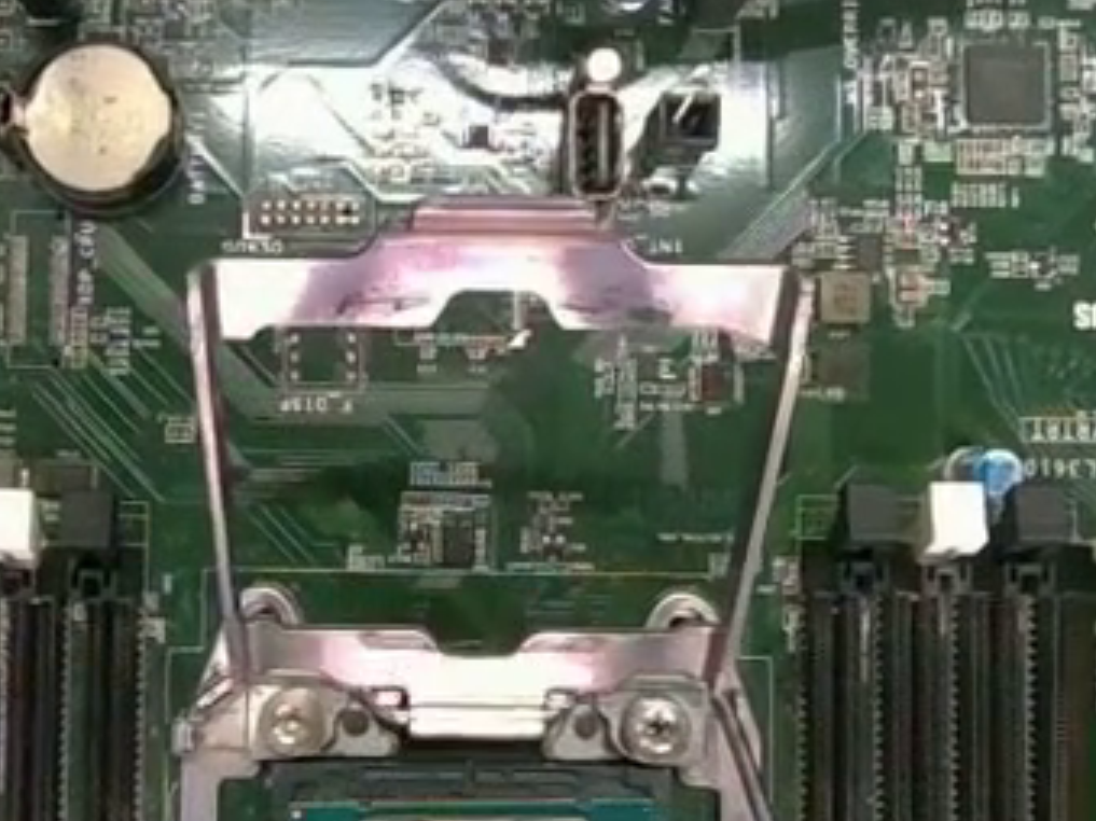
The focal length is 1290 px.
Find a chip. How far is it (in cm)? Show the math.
Pixel: (1003, 72)
Endpoints: (961, 85), (1049, 85)
Apparent span = 1049 - 961 = 88 px
True span ≈ 1.2 cm
Distance = focal length * true span / apparent span = 1290 * 1.2 / 88 = 17.6 cm
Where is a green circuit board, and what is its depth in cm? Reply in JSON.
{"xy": [486, 476], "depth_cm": 17.1}
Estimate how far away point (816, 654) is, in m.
0.167
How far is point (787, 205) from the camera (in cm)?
17.3
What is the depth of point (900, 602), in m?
0.166
